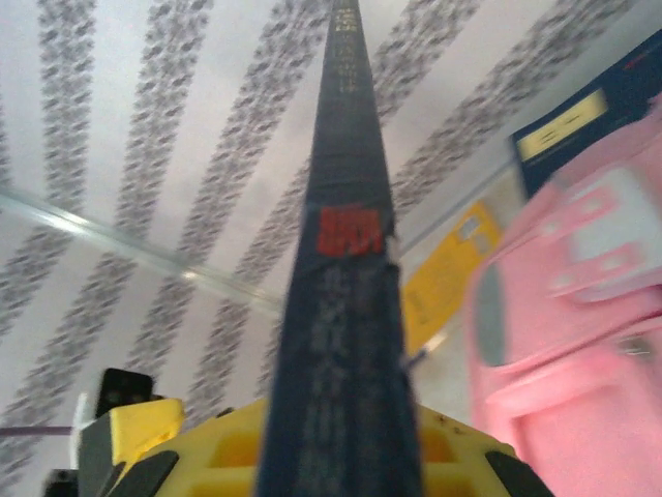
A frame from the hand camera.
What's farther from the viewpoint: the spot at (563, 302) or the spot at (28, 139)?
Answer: The spot at (28, 139)
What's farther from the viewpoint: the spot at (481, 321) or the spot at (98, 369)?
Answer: The spot at (98, 369)
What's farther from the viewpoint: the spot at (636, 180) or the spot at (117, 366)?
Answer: The spot at (117, 366)
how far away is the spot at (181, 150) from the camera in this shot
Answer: Approximately 69.4 cm
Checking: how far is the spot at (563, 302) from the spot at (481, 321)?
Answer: Approximately 8.5 cm
